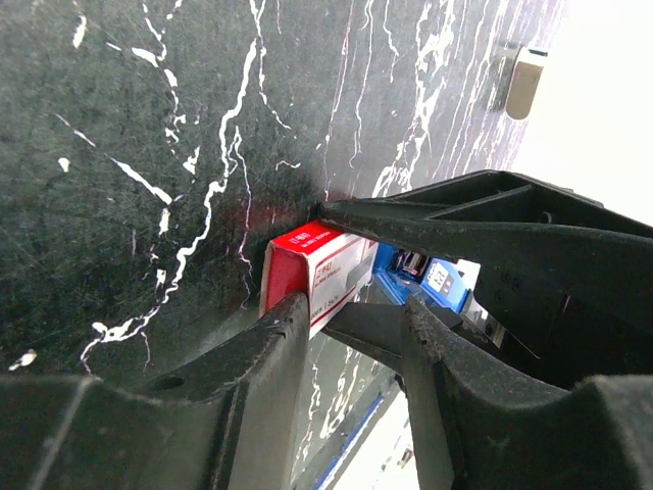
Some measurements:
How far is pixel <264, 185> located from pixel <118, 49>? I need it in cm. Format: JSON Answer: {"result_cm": 5.9}
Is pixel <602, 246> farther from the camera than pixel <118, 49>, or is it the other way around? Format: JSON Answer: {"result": "pixel <602, 246>"}
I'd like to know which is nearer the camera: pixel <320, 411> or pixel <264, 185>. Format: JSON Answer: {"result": "pixel <264, 185>"}
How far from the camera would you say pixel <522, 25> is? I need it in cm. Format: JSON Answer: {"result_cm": 35.2}
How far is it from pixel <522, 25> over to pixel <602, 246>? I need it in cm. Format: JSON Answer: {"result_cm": 31.5}
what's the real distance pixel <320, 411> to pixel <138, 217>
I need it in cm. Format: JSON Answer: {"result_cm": 21.8}
